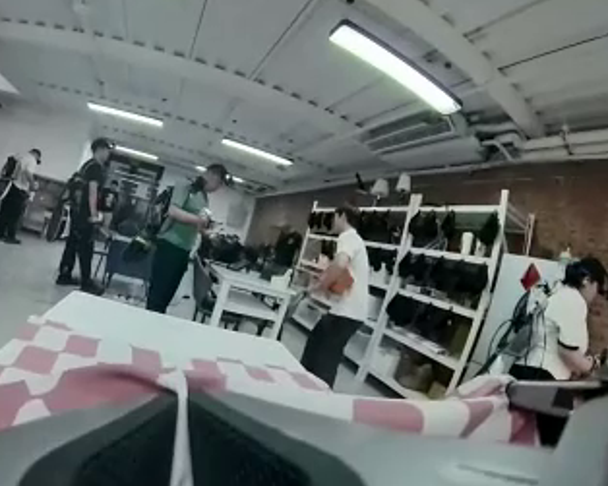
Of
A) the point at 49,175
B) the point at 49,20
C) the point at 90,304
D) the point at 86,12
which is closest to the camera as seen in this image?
the point at 90,304

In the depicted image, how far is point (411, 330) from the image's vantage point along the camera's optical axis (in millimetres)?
2987

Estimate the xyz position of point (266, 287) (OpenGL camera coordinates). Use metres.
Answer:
(-0.270, -0.333, -2.186)

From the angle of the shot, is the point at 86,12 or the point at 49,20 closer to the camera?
the point at 86,12

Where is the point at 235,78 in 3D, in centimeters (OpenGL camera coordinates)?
(-68.2, 194.9, -313.6)

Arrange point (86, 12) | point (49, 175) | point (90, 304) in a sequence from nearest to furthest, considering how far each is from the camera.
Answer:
point (90, 304) → point (86, 12) → point (49, 175)

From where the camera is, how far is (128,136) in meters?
3.930

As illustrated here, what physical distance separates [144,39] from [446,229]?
3571mm

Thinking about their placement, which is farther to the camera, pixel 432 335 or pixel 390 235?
pixel 390 235

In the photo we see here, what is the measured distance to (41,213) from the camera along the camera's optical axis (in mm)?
3317

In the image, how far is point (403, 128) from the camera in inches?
134.00

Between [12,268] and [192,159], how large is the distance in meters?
3.241

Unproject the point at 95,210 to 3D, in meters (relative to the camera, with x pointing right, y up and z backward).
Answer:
(-2.075, 0.358, -2.426)

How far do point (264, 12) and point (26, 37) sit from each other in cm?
273.7

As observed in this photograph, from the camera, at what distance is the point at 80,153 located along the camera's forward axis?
351.9 centimetres

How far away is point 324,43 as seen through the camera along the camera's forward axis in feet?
8.013

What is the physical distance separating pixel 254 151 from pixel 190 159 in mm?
1072

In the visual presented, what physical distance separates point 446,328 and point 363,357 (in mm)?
1006

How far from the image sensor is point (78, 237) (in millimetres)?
2410

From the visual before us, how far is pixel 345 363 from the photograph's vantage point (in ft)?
11.561

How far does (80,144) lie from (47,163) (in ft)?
2.116

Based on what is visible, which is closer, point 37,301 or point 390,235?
point 37,301

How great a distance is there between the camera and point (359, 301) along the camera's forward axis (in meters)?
2.139
